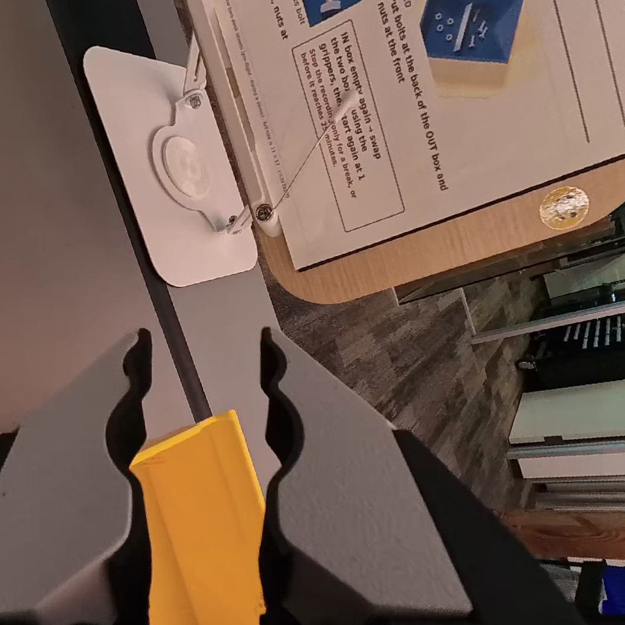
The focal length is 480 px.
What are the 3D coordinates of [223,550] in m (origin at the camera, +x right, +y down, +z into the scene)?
(-0.069, 0.181, 0.333)

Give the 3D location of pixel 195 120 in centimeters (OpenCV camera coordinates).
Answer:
(-13.4, -19.9, 52.1)

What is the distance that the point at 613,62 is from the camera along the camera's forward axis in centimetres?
32.5

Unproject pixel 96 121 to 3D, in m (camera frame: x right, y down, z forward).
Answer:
(-0.196, -0.167, 0.414)

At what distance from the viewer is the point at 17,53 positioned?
361 millimetres

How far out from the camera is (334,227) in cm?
35.1

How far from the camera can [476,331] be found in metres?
4.118

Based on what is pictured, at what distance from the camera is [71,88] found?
0.398 meters

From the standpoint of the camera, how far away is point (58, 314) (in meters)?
0.329

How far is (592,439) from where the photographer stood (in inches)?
153.85

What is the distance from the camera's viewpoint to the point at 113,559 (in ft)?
0.199

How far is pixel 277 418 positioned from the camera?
10.2cm
